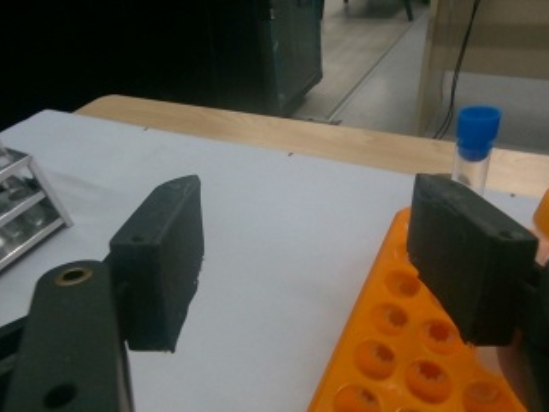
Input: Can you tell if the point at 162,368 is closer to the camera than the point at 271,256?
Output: yes
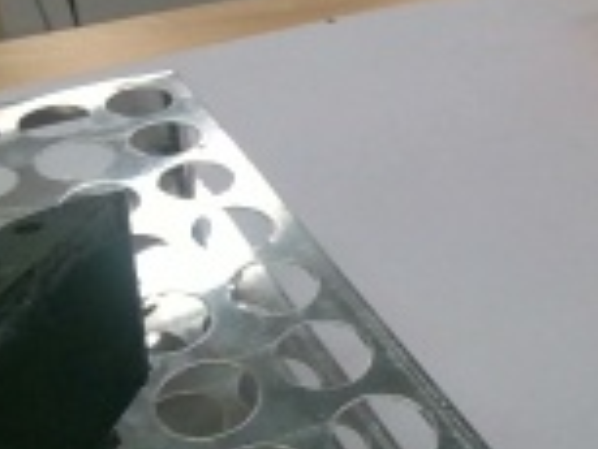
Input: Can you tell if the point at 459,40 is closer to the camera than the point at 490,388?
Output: no
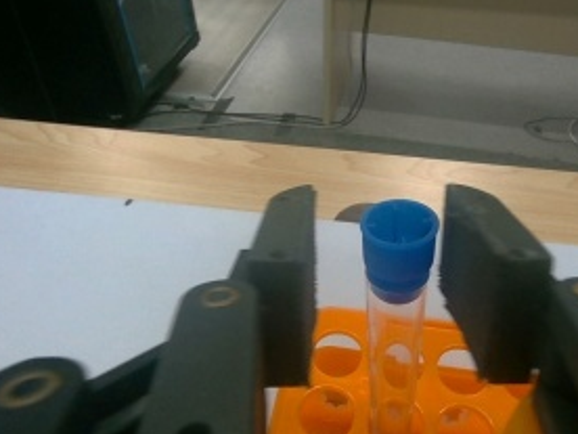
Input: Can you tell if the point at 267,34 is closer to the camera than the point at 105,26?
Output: no
